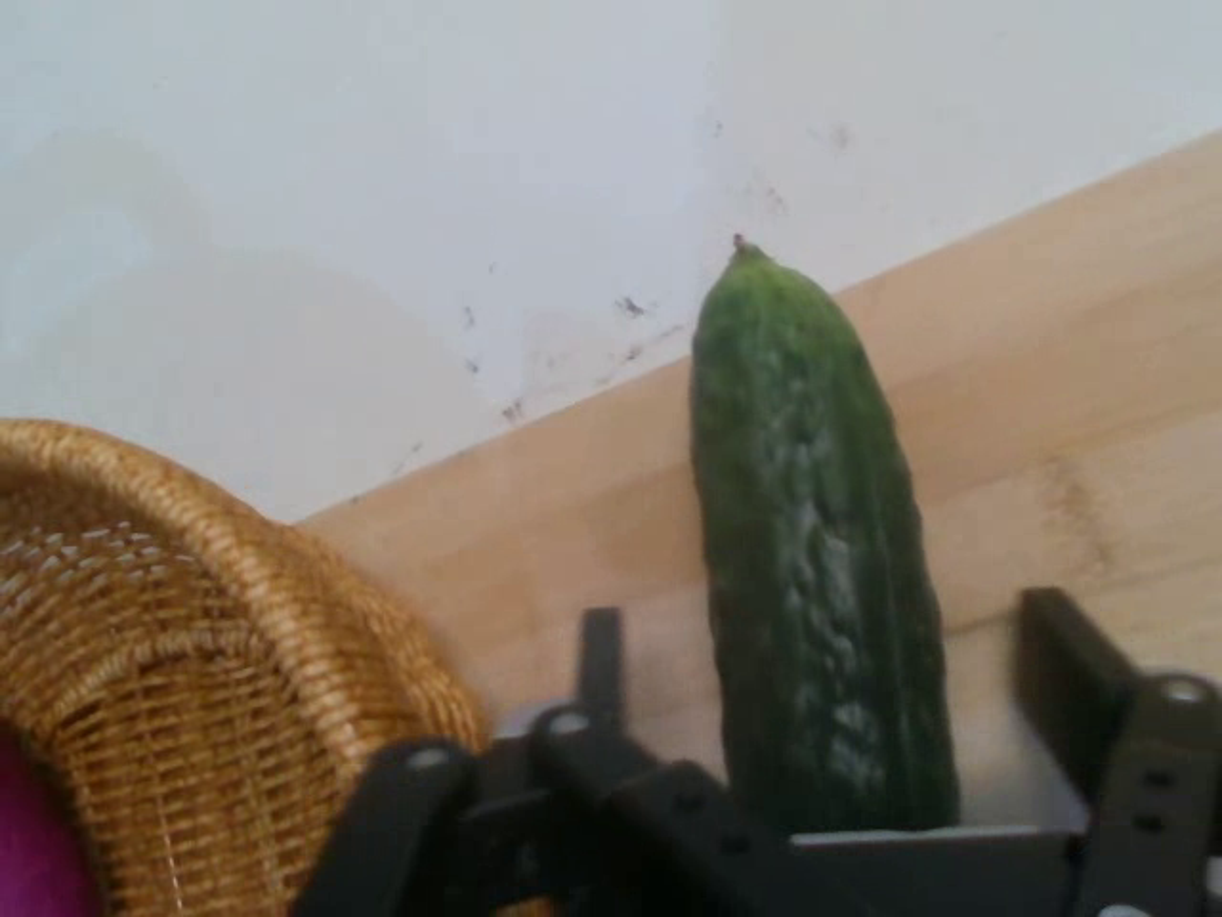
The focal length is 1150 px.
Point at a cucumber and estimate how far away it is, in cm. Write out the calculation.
Position in the image: (825, 619)
Edges: (702, 547), (921, 523)
Size in pixels = √((921 − 702)² + (547 − 523)²) = 220 px
Real size ≈ 3.8 cm
Distance from the camera = focal length × real size / size in pixels = 1150 × 3.8 / 220 = 19.9 cm
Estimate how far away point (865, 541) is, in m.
0.191
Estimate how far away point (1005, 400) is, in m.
0.225
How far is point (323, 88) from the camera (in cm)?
33.7
